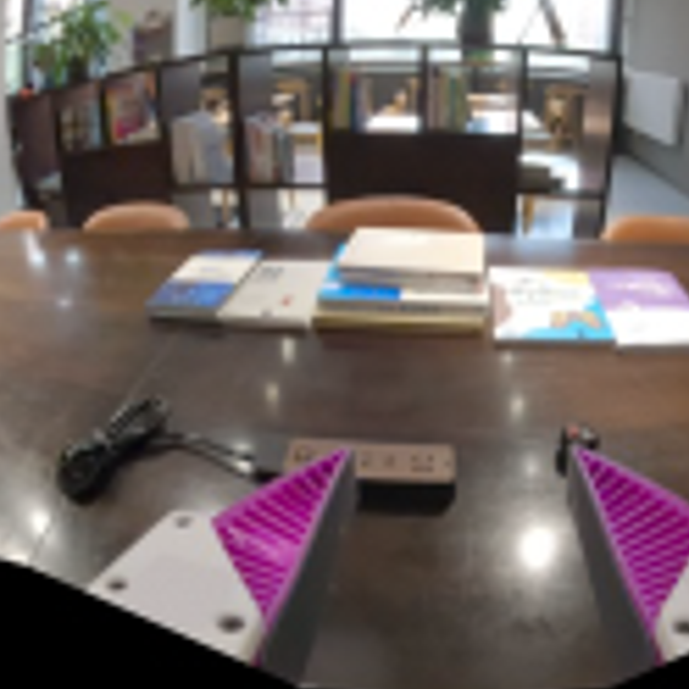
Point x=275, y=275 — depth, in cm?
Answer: approx. 94.0 centimeters
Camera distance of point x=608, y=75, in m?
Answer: approx. 1.580 meters
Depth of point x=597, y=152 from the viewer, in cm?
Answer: approx. 178.9 centimeters
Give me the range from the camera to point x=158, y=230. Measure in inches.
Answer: approx. 49.9 inches
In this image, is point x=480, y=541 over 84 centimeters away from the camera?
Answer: no
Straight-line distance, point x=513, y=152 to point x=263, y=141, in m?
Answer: approx. 1.056 meters
